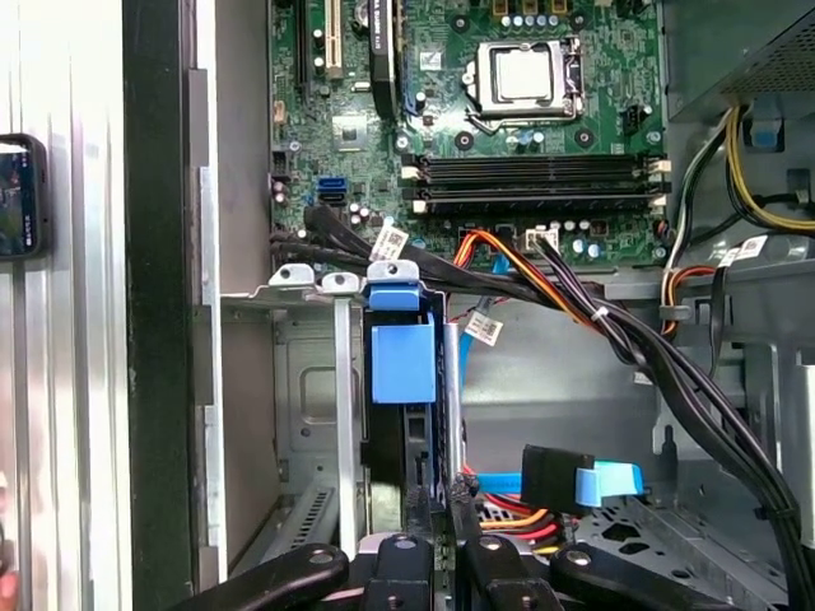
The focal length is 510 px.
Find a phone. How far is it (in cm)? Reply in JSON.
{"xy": [23, 206], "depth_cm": 31.7}
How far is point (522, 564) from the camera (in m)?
0.10
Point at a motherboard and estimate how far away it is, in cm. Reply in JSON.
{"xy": [439, 120], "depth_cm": 31.4}
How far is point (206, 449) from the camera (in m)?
0.16
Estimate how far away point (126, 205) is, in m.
0.15
